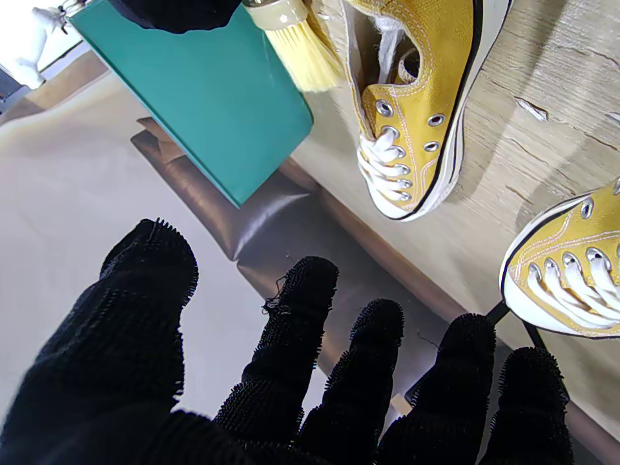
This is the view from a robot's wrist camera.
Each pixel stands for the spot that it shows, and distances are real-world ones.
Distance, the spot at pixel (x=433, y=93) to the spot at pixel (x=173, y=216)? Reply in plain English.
Best guess: 649 millimetres.

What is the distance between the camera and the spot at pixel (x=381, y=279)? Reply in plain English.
Around 587 millimetres.

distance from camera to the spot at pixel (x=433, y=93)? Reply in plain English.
The camera is 166 millimetres from the spot at pixel (x=433, y=93).

